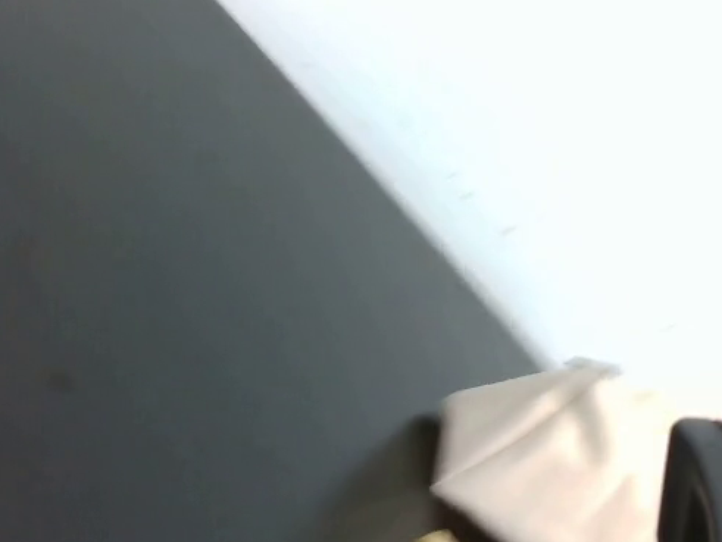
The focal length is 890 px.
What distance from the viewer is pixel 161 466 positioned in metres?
0.306

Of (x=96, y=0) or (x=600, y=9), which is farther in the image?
(x=600, y=9)

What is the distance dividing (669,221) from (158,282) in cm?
38.7

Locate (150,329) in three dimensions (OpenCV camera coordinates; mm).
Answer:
(-80, 22, 341)

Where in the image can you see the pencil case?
(549,473)

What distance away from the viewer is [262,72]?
1.865 ft

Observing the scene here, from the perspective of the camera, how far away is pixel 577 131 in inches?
23.09

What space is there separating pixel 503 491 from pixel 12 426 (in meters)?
0.257

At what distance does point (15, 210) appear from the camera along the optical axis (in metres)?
0.319

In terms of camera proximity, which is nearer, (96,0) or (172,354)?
(172,354)

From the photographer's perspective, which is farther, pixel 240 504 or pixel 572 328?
pixel 572 328

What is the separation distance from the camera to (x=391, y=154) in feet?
2.025

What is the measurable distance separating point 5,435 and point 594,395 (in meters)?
0.305

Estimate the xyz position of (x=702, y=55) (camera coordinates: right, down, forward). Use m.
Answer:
(0.212, -0.134, 0.547)

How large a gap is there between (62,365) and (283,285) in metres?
0.156

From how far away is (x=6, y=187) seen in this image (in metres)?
0.322

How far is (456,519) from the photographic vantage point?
44.1cm

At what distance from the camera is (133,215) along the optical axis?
1.219ft
